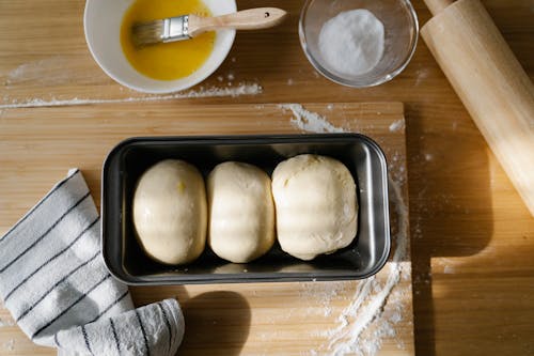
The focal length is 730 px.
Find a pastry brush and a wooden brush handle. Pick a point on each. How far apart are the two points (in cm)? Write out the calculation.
Pastry brush: pixel (203, 25), depth ≈ 68.4 cm
Wooden brush handle: pixel (237, 20), depth ≈ 68.2 cm
Gap in the image plane ≈ 3.2 cm
Depth gap = 68.4 − 68.2 = 0.2 cm
Total distance = √(gap in the image plane² + depth gap²) = √(3.2² + 0.2²) = 3.2 cm
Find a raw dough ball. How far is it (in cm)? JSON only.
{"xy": [314, 205], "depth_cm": 64.7}
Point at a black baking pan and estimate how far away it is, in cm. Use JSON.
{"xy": [266, 159], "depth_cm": 69.0}
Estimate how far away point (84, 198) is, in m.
0.69
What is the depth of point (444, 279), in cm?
71.2
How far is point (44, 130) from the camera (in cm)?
70.9
